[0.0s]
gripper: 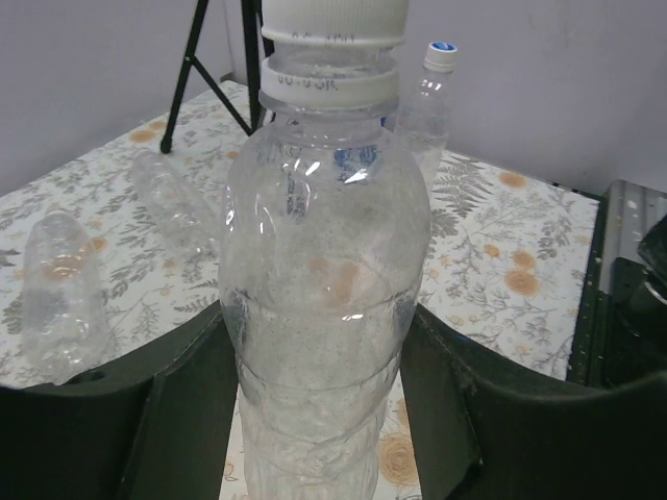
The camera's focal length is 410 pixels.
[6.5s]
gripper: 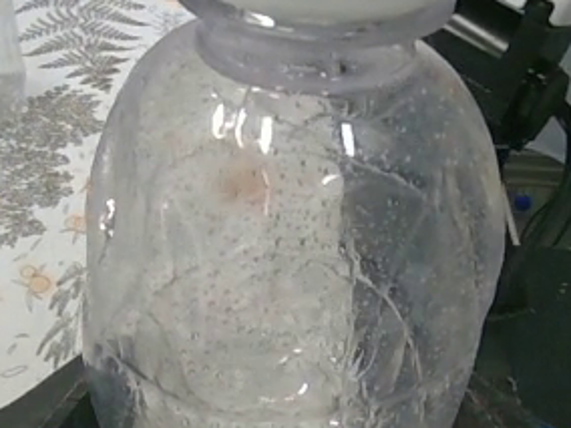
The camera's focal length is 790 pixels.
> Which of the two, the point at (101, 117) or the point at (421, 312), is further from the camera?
the point at (101, 117)
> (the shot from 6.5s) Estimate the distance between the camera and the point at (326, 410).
9.9 centimeters
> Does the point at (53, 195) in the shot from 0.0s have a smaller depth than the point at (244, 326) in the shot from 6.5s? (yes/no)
no
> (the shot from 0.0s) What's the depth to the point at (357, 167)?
8.8 centimeters
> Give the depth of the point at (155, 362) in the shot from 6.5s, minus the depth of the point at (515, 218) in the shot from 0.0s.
-46.2 centimeters
